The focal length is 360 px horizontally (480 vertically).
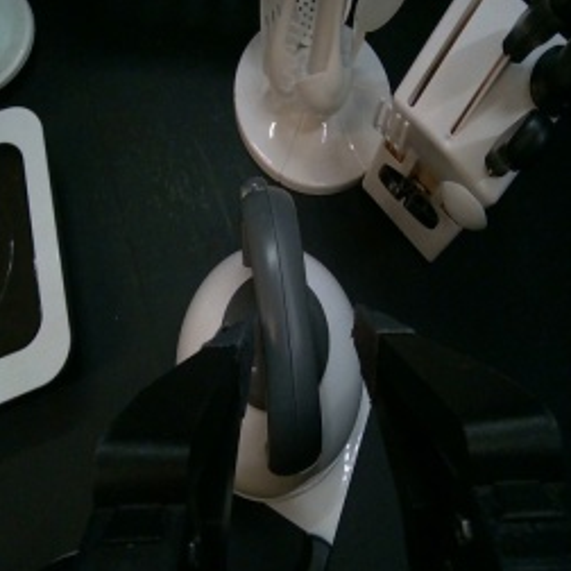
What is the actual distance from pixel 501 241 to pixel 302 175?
0.543 feet

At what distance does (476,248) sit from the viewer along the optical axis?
0.28 m

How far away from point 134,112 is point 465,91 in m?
0.25

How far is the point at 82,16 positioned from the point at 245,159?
0.624 ft

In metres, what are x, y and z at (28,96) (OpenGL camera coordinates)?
(-0.214, 0.118, -0.293)

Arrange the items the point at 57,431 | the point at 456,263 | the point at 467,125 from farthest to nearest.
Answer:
the point at 456,263, the point at 57,431, the point at 467,125

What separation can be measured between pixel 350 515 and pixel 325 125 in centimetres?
21.5

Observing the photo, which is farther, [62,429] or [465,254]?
[465,254]

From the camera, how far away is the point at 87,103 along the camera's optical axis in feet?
0.97

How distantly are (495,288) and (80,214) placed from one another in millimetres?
318

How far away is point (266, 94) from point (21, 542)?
28.7 cm

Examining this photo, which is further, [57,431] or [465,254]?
[465,254]

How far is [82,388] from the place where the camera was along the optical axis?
229 millimetres

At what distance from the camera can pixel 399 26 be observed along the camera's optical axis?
13.62 inches

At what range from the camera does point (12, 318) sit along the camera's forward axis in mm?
214

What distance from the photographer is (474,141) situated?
0.584 feet

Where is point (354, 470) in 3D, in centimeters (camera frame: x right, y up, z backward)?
(4.4, -8.8, -22.6)

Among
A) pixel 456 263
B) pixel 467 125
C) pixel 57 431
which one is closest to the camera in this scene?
pixel 467 125

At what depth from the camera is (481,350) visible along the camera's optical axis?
25.6cm

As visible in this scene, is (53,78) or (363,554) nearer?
(363,554)

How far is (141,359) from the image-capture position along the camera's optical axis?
0.777 ft

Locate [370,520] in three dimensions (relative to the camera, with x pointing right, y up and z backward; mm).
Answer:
(53, -109, -219)

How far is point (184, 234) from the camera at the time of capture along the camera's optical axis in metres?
0.27
